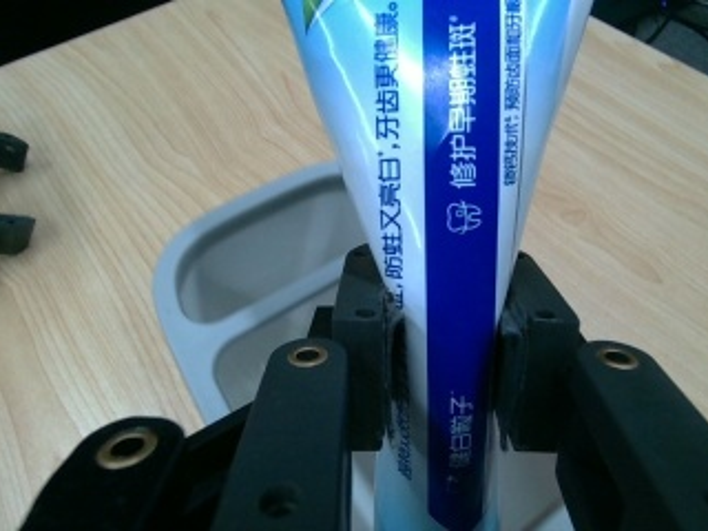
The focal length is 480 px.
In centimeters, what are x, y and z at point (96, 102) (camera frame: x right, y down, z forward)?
(-18.2, -11.6, 35.7)

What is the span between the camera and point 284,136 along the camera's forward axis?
1.050 ft

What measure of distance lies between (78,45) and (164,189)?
0.614 ft

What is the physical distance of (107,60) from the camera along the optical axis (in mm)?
384

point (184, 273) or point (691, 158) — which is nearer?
point (184, 273)

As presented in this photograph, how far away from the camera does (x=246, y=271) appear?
0.143 m

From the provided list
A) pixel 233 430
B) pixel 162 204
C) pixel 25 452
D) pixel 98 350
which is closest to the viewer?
pixel 233 430

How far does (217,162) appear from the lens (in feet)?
1.026

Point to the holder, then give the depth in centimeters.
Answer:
(193, 275), 13.6 centimeters

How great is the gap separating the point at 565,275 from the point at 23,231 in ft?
0.953

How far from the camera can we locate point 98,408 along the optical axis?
0.232 m

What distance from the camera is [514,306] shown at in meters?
0.081

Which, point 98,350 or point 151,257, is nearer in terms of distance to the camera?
point 98,350

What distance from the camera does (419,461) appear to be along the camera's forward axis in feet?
0.290

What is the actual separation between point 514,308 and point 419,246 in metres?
0.020

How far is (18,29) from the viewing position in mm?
517

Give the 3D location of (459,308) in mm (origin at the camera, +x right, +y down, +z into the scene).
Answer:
(18, 7, 81)

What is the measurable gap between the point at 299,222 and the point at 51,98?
1.018 feet
